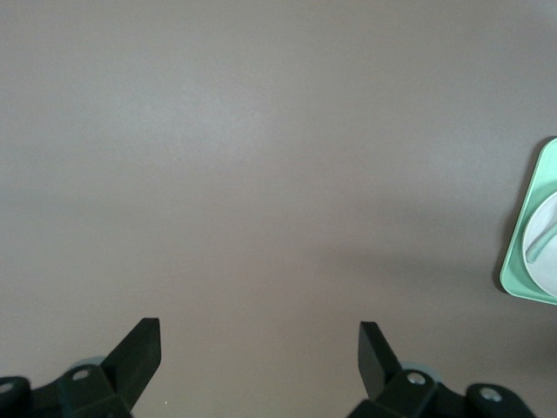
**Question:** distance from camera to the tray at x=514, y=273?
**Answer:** Roughly 55.4 cm from the viewpoint.

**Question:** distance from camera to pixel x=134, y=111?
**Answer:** Roughly 55.8 cm from the viewpoint.

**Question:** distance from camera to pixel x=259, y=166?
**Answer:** Roughly 56.0 cm from the viewpoint.

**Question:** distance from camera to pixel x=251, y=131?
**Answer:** Roughly 55.2 cm from the viewpoint.

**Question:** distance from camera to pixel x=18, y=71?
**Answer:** Roughly 56.0 cm from the viewpoint.

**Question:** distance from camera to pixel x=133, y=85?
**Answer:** Roughly 55.2 cm from the viewpoint.

